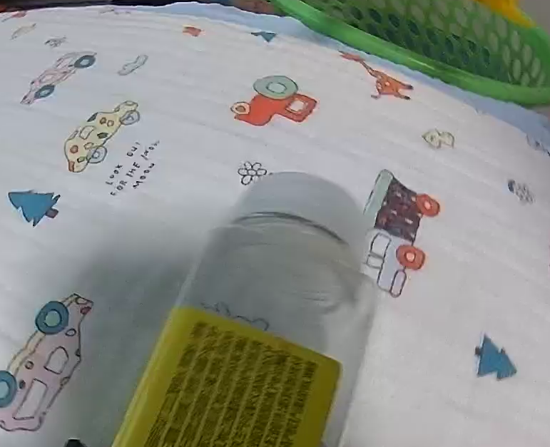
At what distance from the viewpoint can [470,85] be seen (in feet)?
0.78

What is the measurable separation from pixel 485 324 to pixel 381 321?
0.139 feet

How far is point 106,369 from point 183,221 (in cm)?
6.2

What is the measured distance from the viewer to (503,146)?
0.21m

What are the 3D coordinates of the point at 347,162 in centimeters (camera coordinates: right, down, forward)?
(3.1, -2.7, 18.7)

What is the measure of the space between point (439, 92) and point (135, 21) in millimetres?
188

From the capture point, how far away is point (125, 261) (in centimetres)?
15.1

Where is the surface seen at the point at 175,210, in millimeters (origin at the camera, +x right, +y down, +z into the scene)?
(-37, -5, 165)

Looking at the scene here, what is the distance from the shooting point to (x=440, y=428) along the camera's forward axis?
0.404ft

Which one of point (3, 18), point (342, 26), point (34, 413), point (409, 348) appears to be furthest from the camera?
point (3, 18)

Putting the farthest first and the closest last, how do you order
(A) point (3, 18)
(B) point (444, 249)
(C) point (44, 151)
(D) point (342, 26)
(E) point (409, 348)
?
(A) point (3, 18), (D) point (342, 26), (C) point (44, 151), (B) point (444, 249), (E) point (409, 348)

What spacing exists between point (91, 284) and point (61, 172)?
0.207ft

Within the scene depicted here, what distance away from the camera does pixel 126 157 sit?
182 mm

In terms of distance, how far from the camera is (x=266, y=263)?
9.5 cm

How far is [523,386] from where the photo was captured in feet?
0.44

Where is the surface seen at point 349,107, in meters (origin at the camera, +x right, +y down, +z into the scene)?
(0.038, -0.058, 0.210)

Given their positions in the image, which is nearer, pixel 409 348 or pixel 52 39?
pixel 409 348

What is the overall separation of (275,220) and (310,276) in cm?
1.8

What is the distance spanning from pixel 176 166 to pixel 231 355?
116 mm

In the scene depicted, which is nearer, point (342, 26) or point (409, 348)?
point (409, 348)

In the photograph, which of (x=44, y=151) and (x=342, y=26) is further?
(x=342, y=26)

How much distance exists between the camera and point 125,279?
0.15m

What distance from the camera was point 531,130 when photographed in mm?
223
